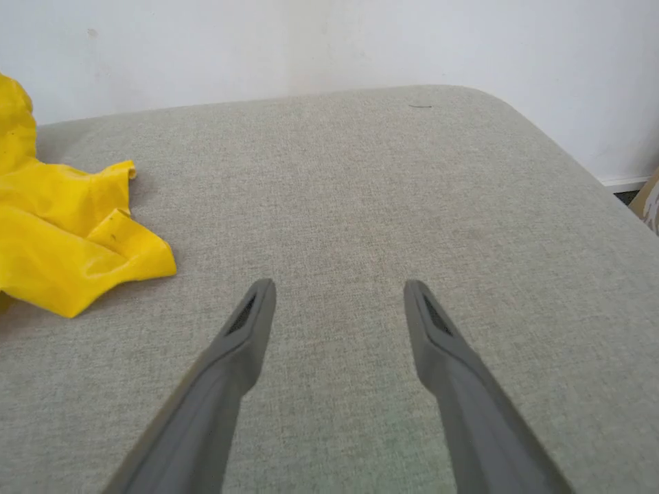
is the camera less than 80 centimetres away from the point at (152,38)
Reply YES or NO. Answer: YES
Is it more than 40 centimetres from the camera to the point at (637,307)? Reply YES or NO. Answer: NO
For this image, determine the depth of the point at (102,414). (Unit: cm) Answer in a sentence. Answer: In camera coordinates, the point at (102,414) has a depth of 12.8 centimetres.
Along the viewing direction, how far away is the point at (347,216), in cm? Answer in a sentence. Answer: The point at (347,216) appears at a camera distance of 20.1 centimetres.
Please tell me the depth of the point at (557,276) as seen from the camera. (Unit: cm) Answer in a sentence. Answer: The distance between the lens and the point at (557,276) is 17.2 centimetres.
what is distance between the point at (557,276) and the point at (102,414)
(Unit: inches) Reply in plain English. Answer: Straight-line distance, the point at (557,276) to the point at (102,414): 8.5 inches.
